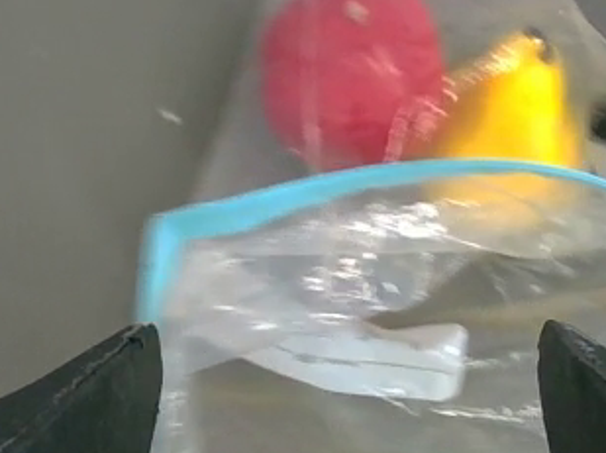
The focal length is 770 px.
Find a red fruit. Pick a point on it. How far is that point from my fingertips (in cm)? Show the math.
Where the fingertips would meet: at (346, 343), depth ≈ 14.9 cm
Red fruit: at (352, 48), depth ≈ 27.6 cm
Forward = object depth − fingertip depth = 27.6 − 14.9 = 12.7 cm
Right of the fingertips ≈ 0.3 cm
Down from the fingertips ≈ -9.0 cm
Total distance = √(forward² + right² + down²) = √(12.7² + 0.3² + (-9.0)²) = 15.6 cm
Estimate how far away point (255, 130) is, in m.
0.335
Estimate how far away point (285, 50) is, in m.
0.281
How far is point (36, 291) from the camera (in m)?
0.291
